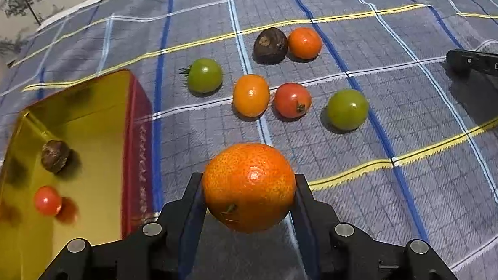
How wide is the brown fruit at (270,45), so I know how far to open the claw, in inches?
Around 1.5 in, I'd say.
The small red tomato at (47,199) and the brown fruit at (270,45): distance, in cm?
28.1 cm
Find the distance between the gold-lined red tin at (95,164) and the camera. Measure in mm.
The depth is 232 mm.
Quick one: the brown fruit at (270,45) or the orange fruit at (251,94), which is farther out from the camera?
It would be the brown fruit.
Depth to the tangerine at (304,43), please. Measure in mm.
263 mm.
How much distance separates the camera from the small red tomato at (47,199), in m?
About 0.183 m.
